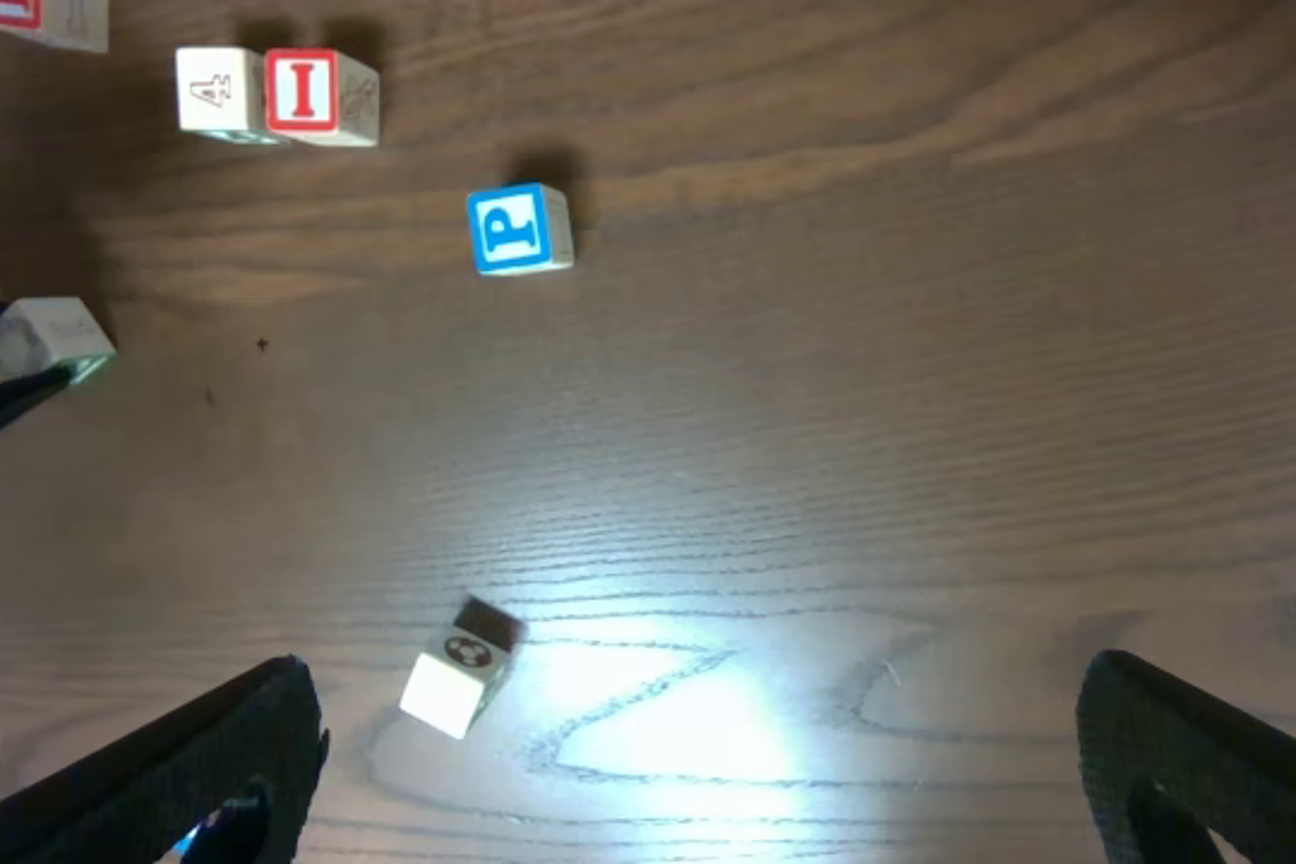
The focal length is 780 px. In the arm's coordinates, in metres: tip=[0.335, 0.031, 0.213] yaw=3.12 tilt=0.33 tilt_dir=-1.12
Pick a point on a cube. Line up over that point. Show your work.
Cube: at (519, 214)
Where the gripper would land: (775, 440)
Error right in the picture ≈ -0.094 m
Error up in the picture ≈ 0.086 m
Picture right, in the arm's axes = (cos(yaw), sin(yaw)) = (cos(3.12), sin(3.12)) = (-1.000, 0.022)
Picture up, in the arm's axes = (-sin(yaw), cos(yaw)) = (-0.022, -1.000)
Move = error right × picture right + error up × picture up = -0.094 × (-1.000, 0.022) + 0.086 × (-0.022, -1.000) = (0.092, -0.088) m
Goal = tip + move = (0.335, 0.031) + (0.092, -0.088) = (0.427, -0.057) m
Distance to move = √(0.092² + (-0.088)²) = 0.127 m
Lined up already (within 0.02 m)? 0.127 ≥ 0.02, so no
